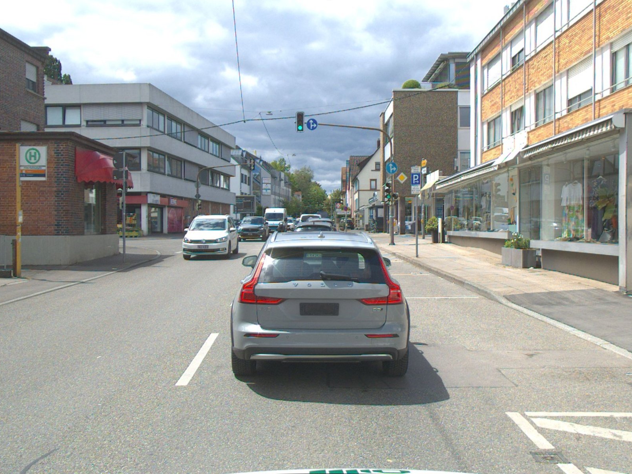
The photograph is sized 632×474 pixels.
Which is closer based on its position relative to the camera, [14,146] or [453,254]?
[14,146]

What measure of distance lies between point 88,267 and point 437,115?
35.0 m

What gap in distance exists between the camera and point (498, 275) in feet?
53.2

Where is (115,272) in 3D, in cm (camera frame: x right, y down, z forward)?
(-626, 104, 2000)

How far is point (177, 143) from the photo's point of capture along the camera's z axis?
201 ft

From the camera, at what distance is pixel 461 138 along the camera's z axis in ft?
165

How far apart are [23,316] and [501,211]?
18.0 meters

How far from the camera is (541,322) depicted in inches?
400

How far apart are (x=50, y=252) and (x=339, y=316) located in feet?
58.4

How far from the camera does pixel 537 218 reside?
20044mm

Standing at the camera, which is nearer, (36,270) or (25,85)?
(36,270)

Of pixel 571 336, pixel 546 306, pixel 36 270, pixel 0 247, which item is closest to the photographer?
pixel 571 336

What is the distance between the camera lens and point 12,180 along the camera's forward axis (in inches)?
839

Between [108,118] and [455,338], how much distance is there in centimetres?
5133

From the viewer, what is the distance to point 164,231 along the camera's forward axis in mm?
60079

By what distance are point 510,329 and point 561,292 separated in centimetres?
372

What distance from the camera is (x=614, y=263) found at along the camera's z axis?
44.7 feet

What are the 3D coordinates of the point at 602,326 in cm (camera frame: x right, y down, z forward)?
(425, 127, 941)

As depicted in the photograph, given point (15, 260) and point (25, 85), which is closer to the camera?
point (15, 260)

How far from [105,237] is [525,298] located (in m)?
17.1

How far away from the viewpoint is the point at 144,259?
2452 centimetres

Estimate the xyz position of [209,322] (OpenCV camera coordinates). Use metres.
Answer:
(-1.71, 1.31, 10.29)

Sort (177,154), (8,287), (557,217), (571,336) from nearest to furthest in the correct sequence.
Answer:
(571,336)
(8,287)
(557,217)
(177,154)
